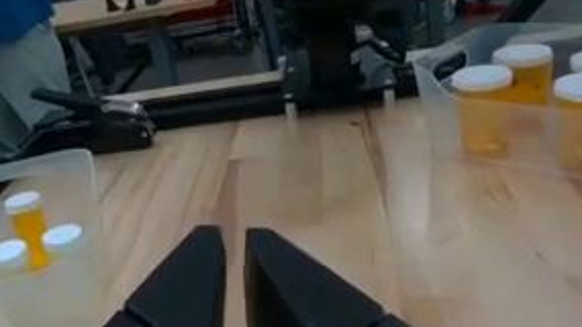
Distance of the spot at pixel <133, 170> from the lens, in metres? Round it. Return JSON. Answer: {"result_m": 0.65}
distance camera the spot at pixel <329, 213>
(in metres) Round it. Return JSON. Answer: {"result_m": 0.52}
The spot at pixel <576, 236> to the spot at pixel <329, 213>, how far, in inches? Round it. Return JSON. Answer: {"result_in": 7}
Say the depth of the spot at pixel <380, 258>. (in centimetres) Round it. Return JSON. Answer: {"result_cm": 45}
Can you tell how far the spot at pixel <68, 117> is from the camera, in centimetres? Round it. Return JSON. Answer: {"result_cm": 74}
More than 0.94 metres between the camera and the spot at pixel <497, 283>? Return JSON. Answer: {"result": false}
